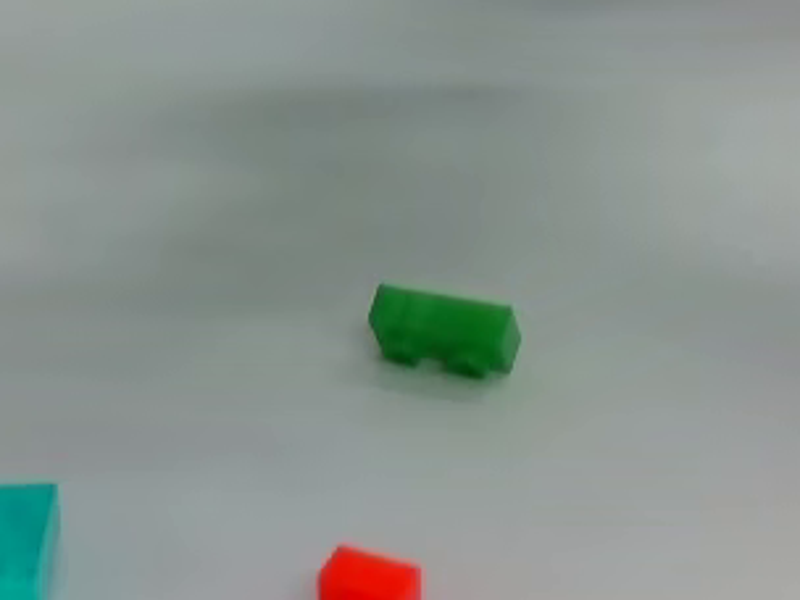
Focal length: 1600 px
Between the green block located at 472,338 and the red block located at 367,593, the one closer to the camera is the red block.
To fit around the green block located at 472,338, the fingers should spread 1.4 centimeters.
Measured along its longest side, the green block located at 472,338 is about 3.4 centimeters.
